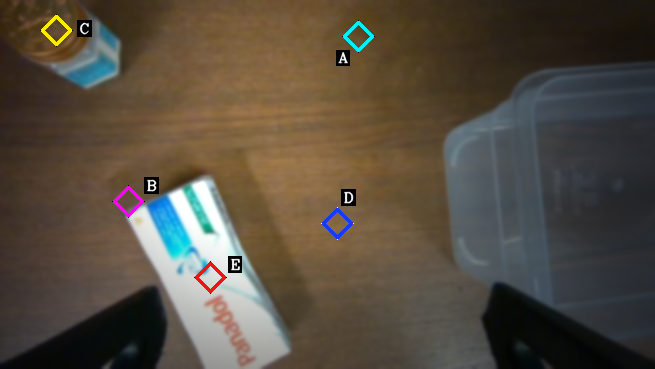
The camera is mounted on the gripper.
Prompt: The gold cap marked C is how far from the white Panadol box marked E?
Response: 154 millimetres.

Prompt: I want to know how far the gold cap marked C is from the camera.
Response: 171 millimetres.

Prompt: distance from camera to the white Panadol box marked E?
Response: 193 millimetres.

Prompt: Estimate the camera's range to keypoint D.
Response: 240 millimetres.

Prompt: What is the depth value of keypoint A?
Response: 247 millimetres.

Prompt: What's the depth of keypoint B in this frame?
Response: 221 millimetres.

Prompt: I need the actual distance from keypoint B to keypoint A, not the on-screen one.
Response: 200 millimetres.

